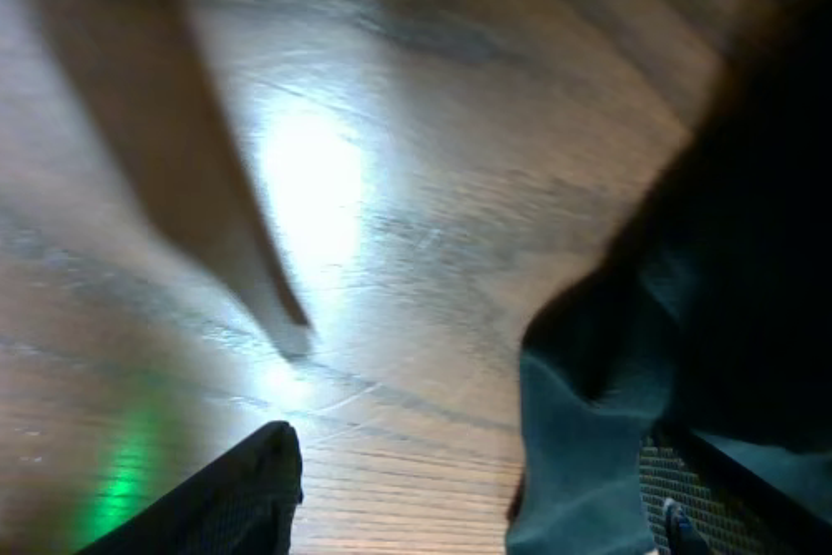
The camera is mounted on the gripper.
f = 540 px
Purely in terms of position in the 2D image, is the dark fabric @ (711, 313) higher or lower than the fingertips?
higher

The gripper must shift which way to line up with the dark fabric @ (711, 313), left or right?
right

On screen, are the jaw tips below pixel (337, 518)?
no

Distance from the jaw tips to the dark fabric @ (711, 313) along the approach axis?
1.3 centimeters

